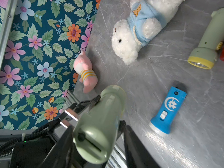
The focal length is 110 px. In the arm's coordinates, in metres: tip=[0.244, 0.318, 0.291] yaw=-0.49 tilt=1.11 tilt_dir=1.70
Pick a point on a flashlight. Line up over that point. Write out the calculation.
Flashlight: at (100, 123)
Where the gripper would land: (184, 119)
Error right in the picture ≈ 0.001 m
Error up in the picture ≈ 0.006 m (measured in the arm's xy plane; from this camera angle, the point appears below the landing spot)
Picture right, in the arm's axes = (cos(yaw), sin(yaw)) = (cos(-0.49), sin(-0.49)) = (0.882, -0.471)
Picture up, in the arm's axes = (-sin(yaw), cos(yaw)) = (0.471, 0.882)
Move = error right * picture right + error up * picture up = 0.001 * (0.882, -0.471) + 0.006 * (0.471, 0.882) = (0.004, 0.005) m
New position = tip + move = (0.244, 0.318) + (0.004, 0.005) = (0.248, 0.323) m
Distance to move = sqrt(0.004^2 + 0.005^2) = 0.006 m
Lined up to begin with (within 0.02 m)? 0.006 < 0.02, so yes
